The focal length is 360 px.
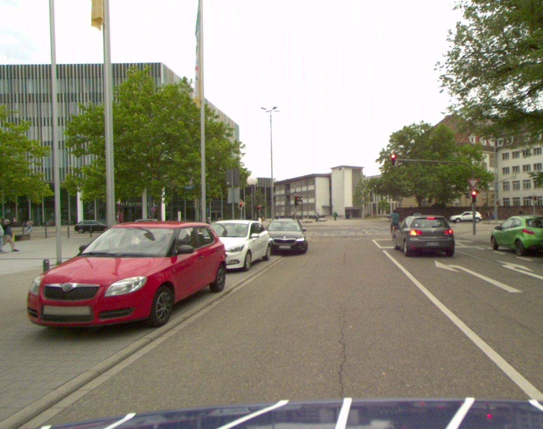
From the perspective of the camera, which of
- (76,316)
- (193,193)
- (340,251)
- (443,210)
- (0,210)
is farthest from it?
(0,210)

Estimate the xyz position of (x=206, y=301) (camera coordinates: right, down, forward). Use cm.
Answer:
(-124, 179, 793)

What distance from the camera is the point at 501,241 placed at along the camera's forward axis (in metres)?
13.2

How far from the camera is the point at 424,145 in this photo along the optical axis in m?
53.2

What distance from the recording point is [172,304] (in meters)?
5.99

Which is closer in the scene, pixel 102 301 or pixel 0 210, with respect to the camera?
pixel 102 301

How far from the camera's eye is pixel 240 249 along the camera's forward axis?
1067cm

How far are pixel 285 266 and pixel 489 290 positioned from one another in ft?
22.8

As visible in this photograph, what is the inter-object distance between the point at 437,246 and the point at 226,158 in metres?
18.0

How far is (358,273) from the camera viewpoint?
10051mm

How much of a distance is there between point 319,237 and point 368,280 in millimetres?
17790

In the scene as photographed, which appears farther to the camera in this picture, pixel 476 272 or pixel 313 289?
pixel 476 272

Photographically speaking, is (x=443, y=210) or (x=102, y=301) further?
(x=443, y=210)

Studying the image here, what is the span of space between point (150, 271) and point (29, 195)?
3359 cm

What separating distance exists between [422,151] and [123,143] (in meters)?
45.0

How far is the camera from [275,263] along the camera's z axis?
13412mm

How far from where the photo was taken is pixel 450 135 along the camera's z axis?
2093 inches

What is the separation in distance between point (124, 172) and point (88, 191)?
284 centimetres

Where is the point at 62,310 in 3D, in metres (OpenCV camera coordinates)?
(-2.43, 1.16, 5.01)

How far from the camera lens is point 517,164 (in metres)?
66.2

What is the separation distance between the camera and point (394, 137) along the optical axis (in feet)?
188

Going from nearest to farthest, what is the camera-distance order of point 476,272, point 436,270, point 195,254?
point 195,254 < point 476,272 < point 436,270

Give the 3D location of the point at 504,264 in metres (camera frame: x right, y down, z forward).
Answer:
(7.53, 1.61, 10.36)
